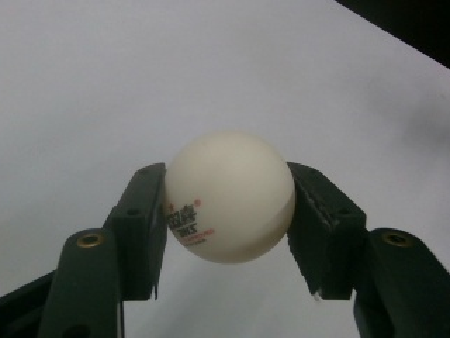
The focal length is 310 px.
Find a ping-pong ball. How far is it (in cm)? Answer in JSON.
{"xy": [229, 183], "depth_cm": 7.1}
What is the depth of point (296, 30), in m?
0.38
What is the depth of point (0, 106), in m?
0.21
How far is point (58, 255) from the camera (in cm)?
16.8
